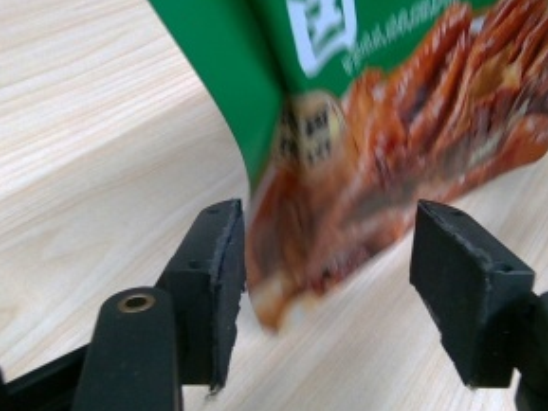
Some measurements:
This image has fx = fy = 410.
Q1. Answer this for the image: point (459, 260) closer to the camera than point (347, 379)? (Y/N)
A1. Y.

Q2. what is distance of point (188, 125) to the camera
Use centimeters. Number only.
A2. 23.6

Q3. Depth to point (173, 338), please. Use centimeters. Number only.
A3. 6.1

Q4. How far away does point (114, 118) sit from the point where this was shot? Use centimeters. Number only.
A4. 23.5

